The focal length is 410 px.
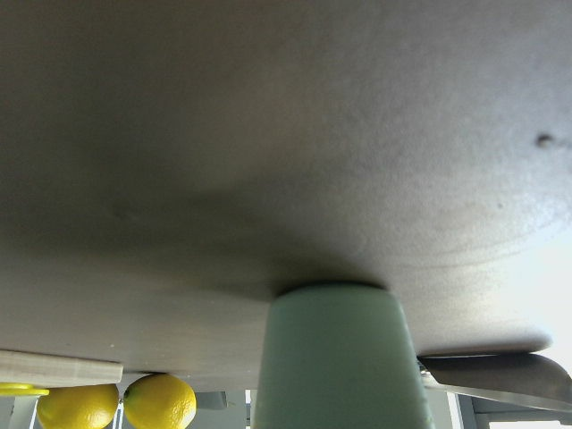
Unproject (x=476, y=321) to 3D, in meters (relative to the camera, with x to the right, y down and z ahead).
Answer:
(0.112, 0.064, 0.244)

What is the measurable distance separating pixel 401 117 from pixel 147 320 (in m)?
0.185

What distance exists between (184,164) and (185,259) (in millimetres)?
57

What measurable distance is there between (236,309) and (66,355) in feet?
0.667

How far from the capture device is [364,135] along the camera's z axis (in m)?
0.075

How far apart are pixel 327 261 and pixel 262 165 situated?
2.50 inches

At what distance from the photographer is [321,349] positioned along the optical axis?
0.142 m

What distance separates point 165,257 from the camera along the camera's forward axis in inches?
5.13

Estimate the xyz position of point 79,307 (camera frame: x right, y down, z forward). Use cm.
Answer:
(-9.3, 4.3, 18.6)

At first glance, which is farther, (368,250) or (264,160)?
(368,250)

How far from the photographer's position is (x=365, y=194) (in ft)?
0.314

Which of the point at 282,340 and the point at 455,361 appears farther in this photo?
the point at 455,361

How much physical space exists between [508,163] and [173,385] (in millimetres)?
462

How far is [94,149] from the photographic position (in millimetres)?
77

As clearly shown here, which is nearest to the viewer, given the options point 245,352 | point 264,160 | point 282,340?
point 264,160

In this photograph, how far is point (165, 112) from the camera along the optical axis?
0.223 feet

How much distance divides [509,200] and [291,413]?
0.092 m

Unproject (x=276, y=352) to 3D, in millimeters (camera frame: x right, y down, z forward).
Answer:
(-4, 51, 152)

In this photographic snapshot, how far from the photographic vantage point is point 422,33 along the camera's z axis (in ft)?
0.181

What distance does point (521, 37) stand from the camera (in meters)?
0.056

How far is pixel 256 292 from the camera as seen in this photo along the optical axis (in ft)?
0.561

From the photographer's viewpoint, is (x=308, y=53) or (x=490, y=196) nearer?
(x=308, y=53)

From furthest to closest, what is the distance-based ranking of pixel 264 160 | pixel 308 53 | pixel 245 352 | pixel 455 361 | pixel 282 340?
pixel 455 361 > pixel 245 352 > pixel 282 340 > pixel 264 160 > pixel 308 53
